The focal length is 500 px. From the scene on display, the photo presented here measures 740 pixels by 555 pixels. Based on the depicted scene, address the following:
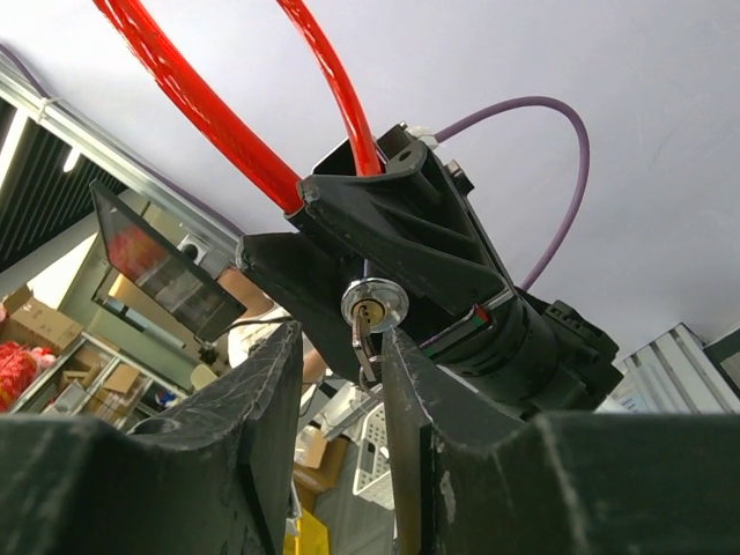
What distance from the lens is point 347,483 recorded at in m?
2.792

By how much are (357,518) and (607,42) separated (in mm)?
2454

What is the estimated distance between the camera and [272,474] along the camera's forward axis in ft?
0.282

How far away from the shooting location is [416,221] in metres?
0.178

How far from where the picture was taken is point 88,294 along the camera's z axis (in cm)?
453.4

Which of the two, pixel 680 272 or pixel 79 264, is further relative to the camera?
pixel 79 264

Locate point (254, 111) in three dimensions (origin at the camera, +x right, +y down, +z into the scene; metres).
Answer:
(-0.136, -0.196, 0.584)

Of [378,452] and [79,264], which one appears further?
[79,264]

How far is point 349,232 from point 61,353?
13.575 ft

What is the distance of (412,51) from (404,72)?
2.3 cm

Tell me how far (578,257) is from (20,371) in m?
3.779

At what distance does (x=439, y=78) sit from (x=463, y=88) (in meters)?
0.028

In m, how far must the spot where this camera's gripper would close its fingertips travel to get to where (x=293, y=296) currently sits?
0.022

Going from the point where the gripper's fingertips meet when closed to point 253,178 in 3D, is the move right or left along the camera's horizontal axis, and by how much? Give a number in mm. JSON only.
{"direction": "left", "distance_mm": 30}

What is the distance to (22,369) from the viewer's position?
3287mm

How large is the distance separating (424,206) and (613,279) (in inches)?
20.91

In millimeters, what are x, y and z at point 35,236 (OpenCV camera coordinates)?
(-2735, -336, 3953)

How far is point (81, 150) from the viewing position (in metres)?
0.603

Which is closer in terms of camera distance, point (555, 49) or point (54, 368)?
point (555, 49)

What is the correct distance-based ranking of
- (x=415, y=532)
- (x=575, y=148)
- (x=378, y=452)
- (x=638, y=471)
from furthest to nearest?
(x=378, y=452) > (x=575, y=148) > (x=415, y=532) > (x=638, y=471)

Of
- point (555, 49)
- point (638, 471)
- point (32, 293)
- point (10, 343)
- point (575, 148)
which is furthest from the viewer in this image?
point (32, 293)

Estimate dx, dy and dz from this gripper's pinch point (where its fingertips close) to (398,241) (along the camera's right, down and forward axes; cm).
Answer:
(1.7, -2.9, 0.7)

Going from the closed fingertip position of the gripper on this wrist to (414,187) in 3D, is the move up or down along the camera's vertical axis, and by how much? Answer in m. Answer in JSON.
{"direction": "up", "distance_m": 0.053}

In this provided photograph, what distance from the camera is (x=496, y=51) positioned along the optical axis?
0.529 m

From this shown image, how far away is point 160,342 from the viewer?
15.572 ft

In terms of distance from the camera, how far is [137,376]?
158.12 inches

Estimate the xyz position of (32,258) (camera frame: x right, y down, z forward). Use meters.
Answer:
(-2.736, -0.155, 3.927)
